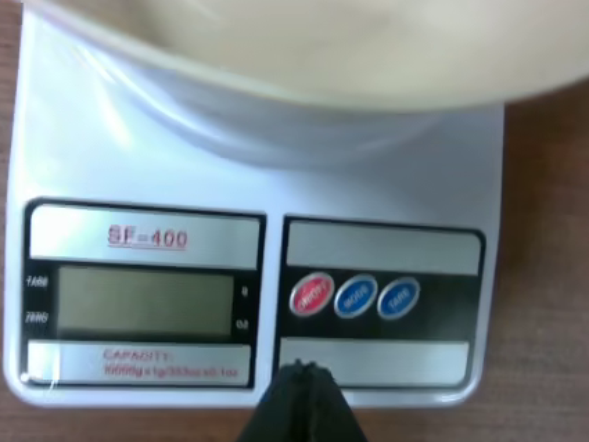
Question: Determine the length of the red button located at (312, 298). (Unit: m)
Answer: 0.016

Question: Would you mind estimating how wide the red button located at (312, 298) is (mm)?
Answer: 11

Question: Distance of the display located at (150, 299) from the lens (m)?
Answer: 0.134

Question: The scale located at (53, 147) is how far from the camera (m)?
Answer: 0.128

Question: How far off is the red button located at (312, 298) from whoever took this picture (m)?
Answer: 0.143

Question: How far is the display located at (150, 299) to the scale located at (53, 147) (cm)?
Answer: 5.2

